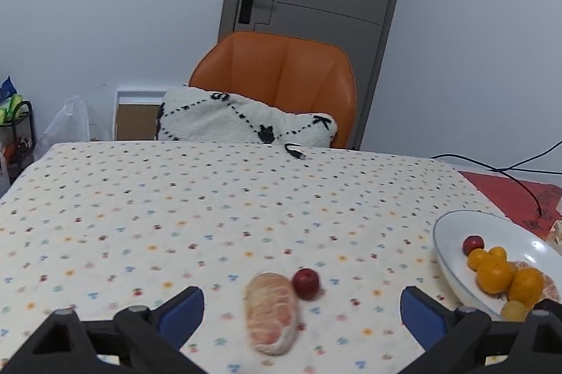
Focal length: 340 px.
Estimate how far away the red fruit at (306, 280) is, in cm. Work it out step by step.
Real size ≈ 2.5 cm
Opposite edges: (306, 268), (306, 299)
Size in the image = 299 − 268 = 31 px
Distance from the camera = focal length × real size ÷ size in the image = 340 × 2.5 ÷ 31 = 27.4 cm
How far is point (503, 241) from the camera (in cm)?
36.6
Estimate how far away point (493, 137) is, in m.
1.034
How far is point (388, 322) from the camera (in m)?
0.259
